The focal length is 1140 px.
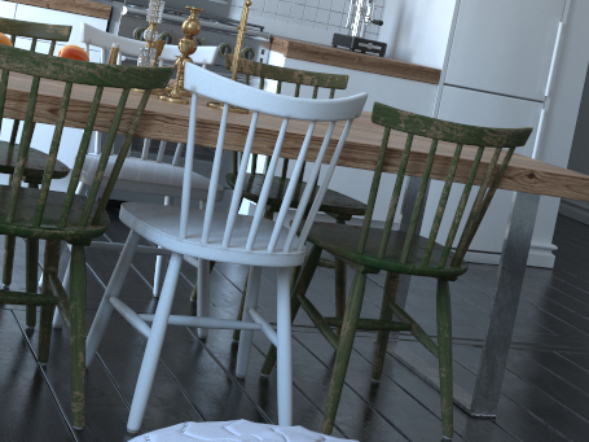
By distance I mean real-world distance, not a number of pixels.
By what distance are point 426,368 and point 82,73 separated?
1657 millimetres

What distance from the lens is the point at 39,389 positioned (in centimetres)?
281

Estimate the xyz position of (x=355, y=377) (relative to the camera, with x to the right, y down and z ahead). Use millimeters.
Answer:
(176, 445, 3390)

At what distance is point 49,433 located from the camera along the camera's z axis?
101 inches

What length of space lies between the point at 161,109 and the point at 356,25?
2.98m

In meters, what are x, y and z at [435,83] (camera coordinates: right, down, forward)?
(0.65, -0.63, 5.24)

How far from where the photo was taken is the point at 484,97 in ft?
17.5

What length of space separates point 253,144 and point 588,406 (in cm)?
154

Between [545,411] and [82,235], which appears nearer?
[82,235]

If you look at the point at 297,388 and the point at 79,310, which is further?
the point at 297,388

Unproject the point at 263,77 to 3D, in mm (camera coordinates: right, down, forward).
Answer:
(-105, -482, 3810)

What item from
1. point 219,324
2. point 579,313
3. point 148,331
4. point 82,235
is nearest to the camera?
point 82,235

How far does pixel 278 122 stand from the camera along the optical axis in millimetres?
2913

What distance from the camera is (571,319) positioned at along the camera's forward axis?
15.5 feet

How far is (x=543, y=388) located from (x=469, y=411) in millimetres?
500

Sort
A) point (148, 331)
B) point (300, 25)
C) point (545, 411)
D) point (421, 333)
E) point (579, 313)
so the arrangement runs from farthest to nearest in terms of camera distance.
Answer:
point (300, 25), point (579, 313), point (545, 411), point (421, 333), point (148, 331)

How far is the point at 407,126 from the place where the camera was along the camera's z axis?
273cm

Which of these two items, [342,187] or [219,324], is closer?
[219,324]

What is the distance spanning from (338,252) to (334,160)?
0.96ft

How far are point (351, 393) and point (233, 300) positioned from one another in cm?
84

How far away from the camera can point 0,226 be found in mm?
2425

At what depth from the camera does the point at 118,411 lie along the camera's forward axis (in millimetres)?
2768

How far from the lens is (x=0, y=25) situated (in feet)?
11.3
